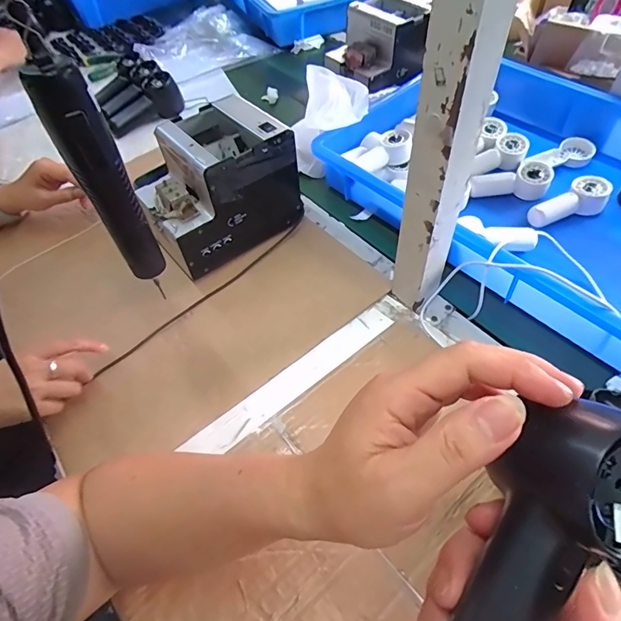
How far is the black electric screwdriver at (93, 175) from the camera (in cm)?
34.6
